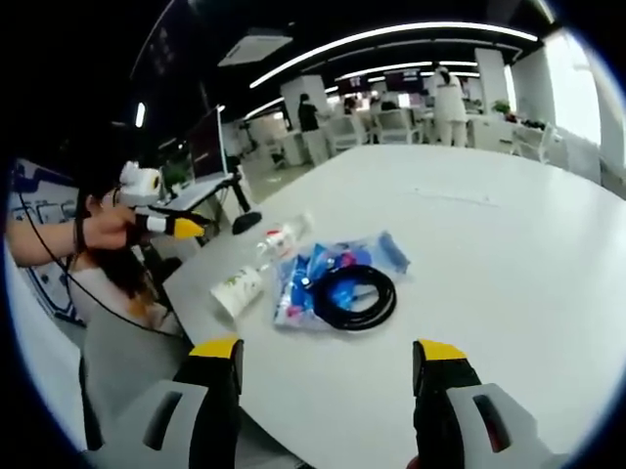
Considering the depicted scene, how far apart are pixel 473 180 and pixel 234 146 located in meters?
4.96

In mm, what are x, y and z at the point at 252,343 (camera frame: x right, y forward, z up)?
(-101, 263, -144)

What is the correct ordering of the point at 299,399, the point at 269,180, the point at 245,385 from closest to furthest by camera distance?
1. the point at 299,399
2. the point at 245,385
3. the point at 269,180

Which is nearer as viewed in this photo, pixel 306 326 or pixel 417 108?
pixel 306 326

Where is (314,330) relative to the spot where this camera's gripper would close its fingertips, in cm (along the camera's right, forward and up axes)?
(-2.2, 13.4, -6.1)

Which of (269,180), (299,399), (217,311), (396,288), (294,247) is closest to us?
(299,399)

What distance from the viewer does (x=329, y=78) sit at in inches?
125.52

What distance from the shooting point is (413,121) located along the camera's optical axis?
244.2 centimetres

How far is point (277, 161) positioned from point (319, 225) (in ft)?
13.91

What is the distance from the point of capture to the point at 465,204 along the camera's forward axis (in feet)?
1.29

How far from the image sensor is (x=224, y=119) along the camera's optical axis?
3.83 metres

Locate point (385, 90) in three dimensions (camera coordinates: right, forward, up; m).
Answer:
(1.000, 2.508, 2.435)

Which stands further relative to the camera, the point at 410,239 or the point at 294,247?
the point at 294,247

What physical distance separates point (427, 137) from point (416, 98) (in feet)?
2.22

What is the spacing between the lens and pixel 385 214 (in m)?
0.44

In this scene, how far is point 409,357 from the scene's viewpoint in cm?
19.5

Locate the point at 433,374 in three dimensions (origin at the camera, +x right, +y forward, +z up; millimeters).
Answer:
(47, 66, -55)

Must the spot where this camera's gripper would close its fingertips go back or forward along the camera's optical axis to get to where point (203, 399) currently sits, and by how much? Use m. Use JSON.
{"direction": "back", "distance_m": 0.078}

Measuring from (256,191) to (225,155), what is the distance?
9.725 ft

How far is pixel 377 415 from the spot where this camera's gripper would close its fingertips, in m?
0.13

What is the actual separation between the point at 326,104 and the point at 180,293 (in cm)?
436.5

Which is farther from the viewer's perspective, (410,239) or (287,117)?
(287,117)

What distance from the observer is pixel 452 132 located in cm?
196.6

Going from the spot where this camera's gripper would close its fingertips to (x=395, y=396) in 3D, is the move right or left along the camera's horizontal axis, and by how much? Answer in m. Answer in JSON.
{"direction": "right", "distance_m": 0.065}

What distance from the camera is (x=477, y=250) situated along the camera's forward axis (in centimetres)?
28.2

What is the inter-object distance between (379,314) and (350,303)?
0.153 ft

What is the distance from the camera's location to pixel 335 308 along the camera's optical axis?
0.25 m
